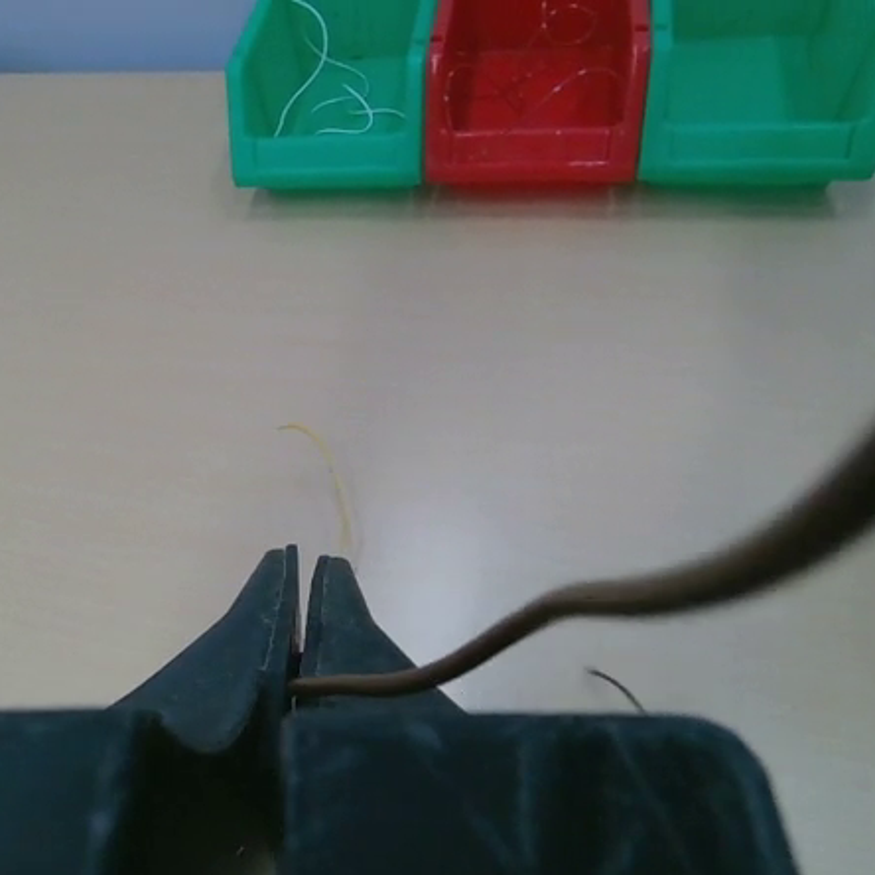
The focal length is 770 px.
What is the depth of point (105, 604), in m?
0.38
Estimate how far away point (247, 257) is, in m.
0.48
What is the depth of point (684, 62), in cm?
50.9
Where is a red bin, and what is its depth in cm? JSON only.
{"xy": [535, 79], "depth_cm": 52.1}
